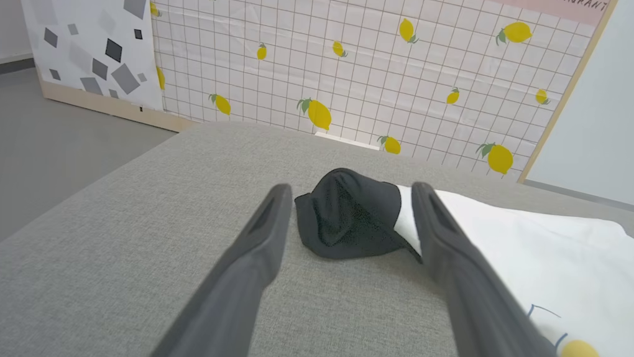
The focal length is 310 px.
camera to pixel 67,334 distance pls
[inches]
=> Estimated at 7.6 inches.
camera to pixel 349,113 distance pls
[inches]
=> Estimated at 36.8 inches.
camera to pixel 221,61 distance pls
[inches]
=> Estimated at 37.4 inches.
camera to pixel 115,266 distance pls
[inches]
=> Estimated at 9.2 inches.
